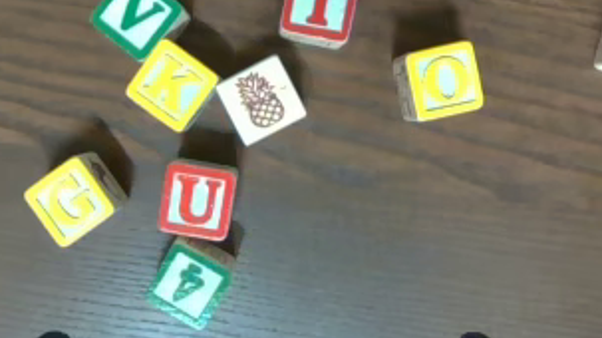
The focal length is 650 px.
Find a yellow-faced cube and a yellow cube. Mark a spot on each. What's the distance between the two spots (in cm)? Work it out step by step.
Yellow-faced cube: at (436, 72), depth ≈ 27.7 cm
Yellow cube: at (78, 193), depth ≈ 28.1 cm
Offset in the image plane ≈ 16.3 cm
Depth offset = 28.1 - 27.7 = 0.4 cm
Straight-line distance = √(offset in the image plane² + depth offset²) = √(16.3² + 0.4²) = 16.3 cm
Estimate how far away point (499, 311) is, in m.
0.313
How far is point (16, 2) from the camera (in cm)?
30.8
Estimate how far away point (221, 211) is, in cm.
28.1
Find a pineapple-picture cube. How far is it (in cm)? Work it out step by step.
Position in the image: (259, 98)
Opposite edges: (245, 69), (276, 131)
Span in the image = √((276 - 245)² + (131 - 69)²) = 69 px
True span ≈ 3.0 cm
Depth = focal length × true span / span in the image = 650 × 3.0 / 69 = 28.3 cm
